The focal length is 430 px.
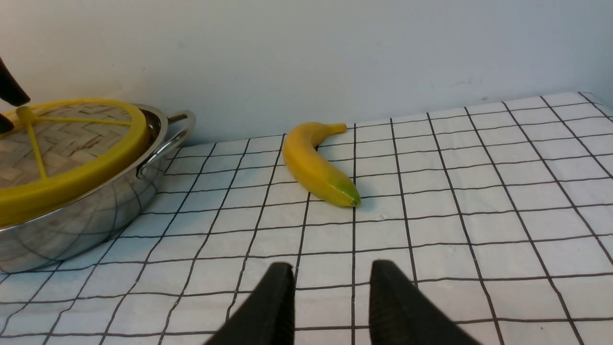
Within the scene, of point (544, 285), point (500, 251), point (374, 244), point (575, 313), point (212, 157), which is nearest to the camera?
point (575, 313)

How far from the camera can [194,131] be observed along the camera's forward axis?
582 mm

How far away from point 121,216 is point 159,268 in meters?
0.080

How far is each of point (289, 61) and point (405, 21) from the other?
139 mm

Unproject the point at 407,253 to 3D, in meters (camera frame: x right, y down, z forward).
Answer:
(0.075, 0.059, 0.353)

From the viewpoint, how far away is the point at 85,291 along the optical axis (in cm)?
38.0

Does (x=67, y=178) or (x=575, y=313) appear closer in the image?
(x=575, y=313)

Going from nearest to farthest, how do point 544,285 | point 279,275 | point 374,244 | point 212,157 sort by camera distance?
1. point 279,275
2. point 544,285
3. point 374,244
4. point 212,157

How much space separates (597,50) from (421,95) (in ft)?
0.668

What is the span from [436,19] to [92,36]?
0.394 m

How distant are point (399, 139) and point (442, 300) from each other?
0.804 feet

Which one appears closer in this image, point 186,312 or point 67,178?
point 186,312

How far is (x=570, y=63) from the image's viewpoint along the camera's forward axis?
515 mm

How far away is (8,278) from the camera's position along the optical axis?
413 millimetres

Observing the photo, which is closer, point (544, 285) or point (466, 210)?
point (544, 285)

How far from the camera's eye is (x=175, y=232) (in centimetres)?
43.3

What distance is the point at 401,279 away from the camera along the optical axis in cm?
10.4

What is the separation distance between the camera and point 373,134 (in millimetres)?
534

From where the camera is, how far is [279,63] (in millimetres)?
522

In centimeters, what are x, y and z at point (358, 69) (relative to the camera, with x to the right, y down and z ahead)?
(5.2, -13.4, 52.4)

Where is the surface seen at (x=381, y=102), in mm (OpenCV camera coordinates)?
(83, -99, 550)

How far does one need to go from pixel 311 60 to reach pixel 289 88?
0.150 feet

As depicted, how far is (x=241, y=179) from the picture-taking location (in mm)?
498
